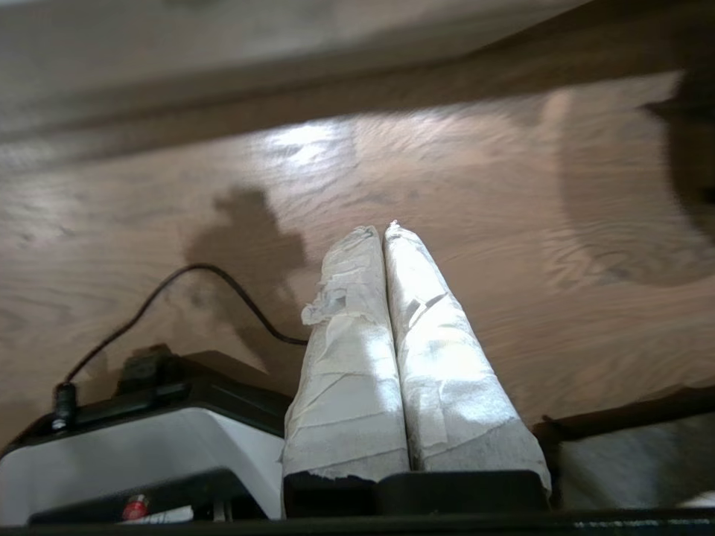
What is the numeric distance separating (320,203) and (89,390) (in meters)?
0.499

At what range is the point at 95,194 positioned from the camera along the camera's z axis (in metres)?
0.714

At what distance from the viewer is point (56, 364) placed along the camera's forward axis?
0.768 m

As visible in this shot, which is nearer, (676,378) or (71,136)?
(71,136)

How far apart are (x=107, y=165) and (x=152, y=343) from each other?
292 mm

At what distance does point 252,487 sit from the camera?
590mm

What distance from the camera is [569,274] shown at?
2.854ft

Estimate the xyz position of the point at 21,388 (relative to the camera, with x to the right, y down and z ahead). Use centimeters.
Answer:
(-55.6, 20.1, 76.9)

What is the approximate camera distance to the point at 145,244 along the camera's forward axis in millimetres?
743

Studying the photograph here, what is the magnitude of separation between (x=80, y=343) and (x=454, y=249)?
64.1 centimetres

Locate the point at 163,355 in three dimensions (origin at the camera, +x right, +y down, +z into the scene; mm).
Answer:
(-303, 137, 738)

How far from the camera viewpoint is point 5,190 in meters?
0.693

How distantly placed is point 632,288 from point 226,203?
743mm

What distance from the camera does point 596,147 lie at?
81.6 centimetres

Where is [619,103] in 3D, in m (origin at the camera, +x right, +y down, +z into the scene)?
(0.432, -0.272, 0.802)

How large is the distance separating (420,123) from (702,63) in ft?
1.596

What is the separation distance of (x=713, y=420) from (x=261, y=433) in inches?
30.69

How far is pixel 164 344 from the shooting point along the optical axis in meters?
0.786

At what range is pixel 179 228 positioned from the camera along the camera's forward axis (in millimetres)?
745
